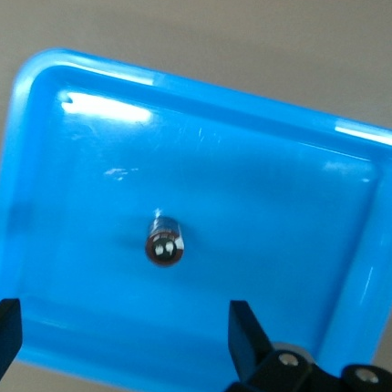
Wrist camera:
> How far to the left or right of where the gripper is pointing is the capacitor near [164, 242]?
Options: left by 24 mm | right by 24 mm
right by 24 mm
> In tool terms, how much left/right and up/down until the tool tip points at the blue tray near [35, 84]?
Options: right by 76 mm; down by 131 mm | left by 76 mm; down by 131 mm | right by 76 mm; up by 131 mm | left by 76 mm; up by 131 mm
left by 76 mm; up by 131 mm
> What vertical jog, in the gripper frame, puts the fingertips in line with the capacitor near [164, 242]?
up by 11 mm
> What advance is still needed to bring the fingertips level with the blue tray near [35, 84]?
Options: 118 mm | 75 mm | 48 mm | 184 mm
118 mm
